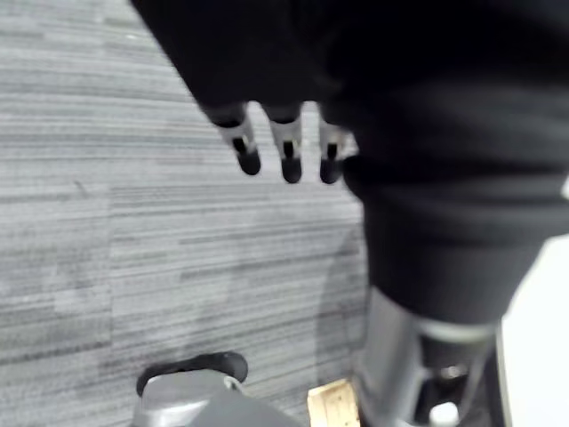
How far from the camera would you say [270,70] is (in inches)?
2.87

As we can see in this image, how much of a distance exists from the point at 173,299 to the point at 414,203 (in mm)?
497

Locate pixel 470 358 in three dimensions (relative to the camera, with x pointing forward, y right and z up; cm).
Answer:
(8.3, 5.5, -4.2)

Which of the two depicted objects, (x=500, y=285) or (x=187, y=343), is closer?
(x=500, y=285)

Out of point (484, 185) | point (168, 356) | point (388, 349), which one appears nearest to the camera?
point (484, 185)

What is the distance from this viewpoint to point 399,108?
5.8 centimetres

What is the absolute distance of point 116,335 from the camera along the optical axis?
0.443m

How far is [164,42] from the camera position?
0.232 feet

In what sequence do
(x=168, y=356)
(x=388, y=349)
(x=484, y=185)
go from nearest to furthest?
1. (x=484, y=185)
2. (x=388, y=349)
3. (x=168, y=356)

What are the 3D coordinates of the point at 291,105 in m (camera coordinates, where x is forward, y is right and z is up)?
(0.086, 0.000, 0.037)

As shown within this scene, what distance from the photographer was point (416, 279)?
0.252 feet

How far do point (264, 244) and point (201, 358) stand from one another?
230 millimetres

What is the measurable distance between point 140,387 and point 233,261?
0.806 feet

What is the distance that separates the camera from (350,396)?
1.739ft

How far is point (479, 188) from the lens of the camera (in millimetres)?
61

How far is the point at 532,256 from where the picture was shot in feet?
0.219

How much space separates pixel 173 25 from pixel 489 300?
108mm

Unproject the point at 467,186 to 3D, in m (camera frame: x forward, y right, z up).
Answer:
(0.062, 0.040, 0.008)

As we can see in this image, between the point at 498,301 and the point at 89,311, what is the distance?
0.544 metres

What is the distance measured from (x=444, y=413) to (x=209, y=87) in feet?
0.468

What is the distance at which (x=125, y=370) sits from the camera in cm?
43.6

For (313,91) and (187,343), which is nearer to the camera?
(313,91)

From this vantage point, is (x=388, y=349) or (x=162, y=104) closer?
(x=388, y=349)
